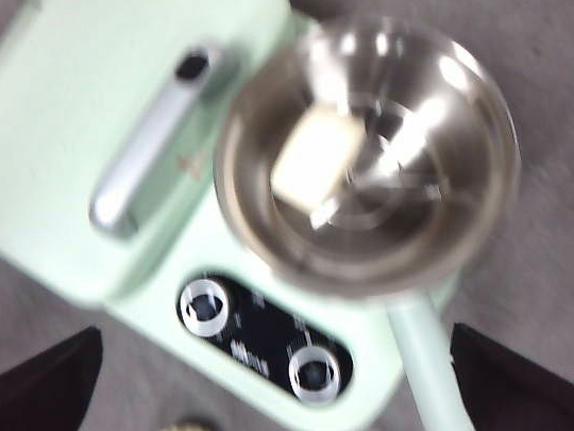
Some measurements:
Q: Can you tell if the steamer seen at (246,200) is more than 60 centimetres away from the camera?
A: nope
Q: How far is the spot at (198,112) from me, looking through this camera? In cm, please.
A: 29.7 centimetres
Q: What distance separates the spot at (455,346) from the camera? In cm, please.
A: 12.0 centimetres
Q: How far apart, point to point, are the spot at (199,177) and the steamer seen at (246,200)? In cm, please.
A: 7.4 centimetres
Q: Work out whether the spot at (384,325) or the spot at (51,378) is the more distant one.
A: the spot at (384,325)
